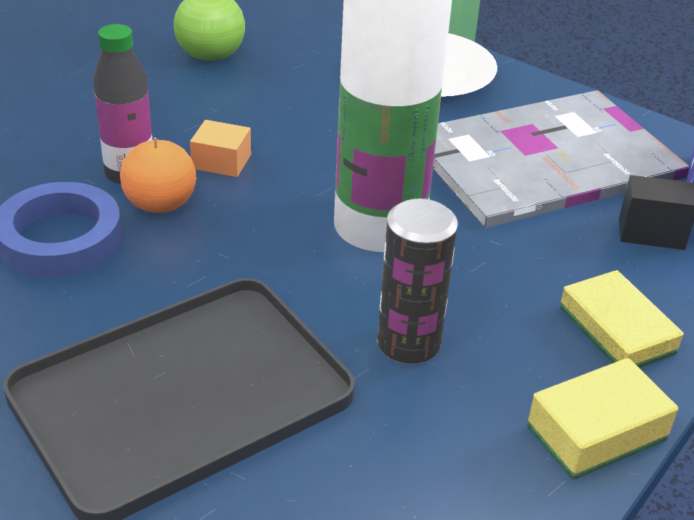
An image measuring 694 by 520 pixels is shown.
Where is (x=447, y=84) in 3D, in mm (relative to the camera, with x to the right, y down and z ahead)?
(115, -201, 1208)

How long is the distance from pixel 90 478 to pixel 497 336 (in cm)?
35.2

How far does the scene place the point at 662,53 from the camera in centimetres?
259.0

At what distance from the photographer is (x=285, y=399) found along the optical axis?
0.82 meters

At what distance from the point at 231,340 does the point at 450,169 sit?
1.039 ft

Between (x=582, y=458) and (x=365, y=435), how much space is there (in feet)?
0.53

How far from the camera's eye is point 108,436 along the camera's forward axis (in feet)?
2.56

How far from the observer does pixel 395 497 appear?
2.470ft

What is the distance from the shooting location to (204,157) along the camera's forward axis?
1049mm

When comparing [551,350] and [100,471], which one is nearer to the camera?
[100,471]

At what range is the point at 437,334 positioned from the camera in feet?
2.77

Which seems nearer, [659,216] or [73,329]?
[73,329]

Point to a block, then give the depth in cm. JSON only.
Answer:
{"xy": [657, 212], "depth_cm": 97.1}

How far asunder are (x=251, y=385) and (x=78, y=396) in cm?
13.3

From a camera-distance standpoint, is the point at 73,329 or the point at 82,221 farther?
the point at 82,221

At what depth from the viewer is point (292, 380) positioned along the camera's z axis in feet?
2.74

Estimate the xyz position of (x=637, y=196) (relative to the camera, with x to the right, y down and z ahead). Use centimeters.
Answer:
(26.6, -5.8, 96.6)

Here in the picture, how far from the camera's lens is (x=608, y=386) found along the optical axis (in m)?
0.80
